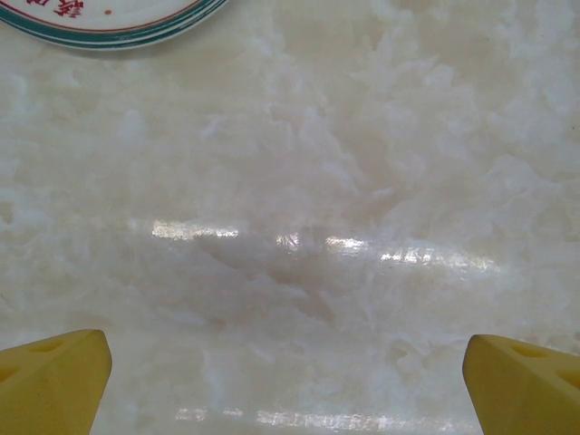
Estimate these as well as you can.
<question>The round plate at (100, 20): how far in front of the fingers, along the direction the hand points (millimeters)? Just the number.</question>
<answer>157</answer>
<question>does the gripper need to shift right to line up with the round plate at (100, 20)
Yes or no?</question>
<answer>no</answer>
